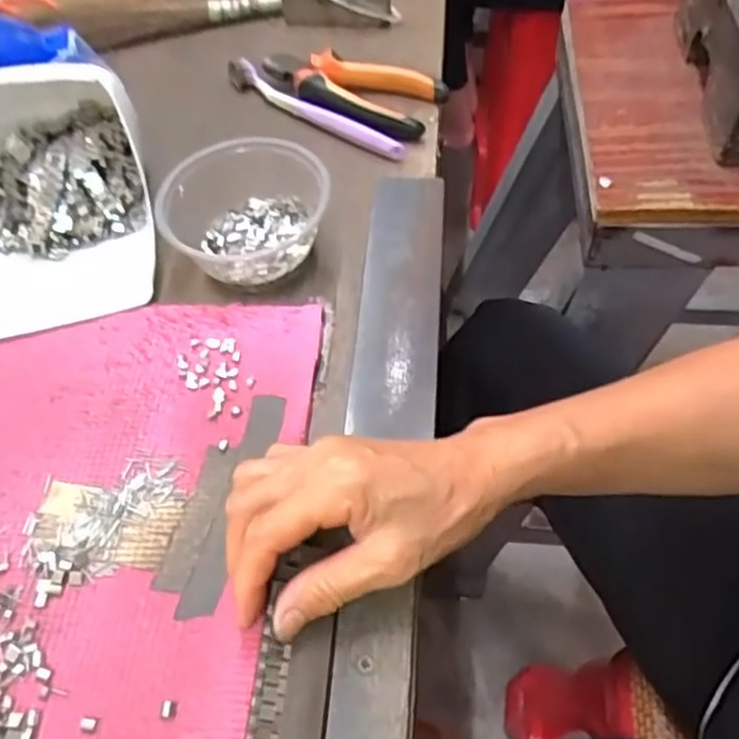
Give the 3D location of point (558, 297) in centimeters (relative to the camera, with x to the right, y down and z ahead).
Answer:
(17.1, -6.5, 62.4)

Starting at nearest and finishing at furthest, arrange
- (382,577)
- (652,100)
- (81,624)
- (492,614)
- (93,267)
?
(382,577) → (81,624) → (93,267) → (652,100) → (492,614)

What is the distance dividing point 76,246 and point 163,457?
187 mm

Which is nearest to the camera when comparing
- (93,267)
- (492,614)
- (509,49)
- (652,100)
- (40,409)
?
(40,409)

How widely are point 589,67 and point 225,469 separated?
1.600 ft

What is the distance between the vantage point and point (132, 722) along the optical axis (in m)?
0.299

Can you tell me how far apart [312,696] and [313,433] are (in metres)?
0.135

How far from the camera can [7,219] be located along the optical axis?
47.1 centimetres

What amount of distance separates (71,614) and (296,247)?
241 mm

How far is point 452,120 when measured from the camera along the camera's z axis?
1.368 meters

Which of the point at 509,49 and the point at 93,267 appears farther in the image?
the point at 509,49

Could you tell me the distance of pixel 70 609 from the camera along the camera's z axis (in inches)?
12.92

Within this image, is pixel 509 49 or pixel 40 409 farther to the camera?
pixel 509 49

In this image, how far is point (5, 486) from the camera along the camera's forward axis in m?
0.367

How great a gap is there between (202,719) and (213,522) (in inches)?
3.55

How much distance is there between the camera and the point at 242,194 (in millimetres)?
470

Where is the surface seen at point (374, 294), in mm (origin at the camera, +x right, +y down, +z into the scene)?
(3, -47, 431)

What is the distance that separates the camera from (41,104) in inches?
18.95

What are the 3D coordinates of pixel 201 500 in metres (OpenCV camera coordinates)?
(-0.088, 0.068, 0.356)

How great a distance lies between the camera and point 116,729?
0.298 meters

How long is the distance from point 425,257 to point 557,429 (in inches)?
6.48

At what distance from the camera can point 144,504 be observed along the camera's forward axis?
35.5 cm

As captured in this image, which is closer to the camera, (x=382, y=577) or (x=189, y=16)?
(x=382, y=577)
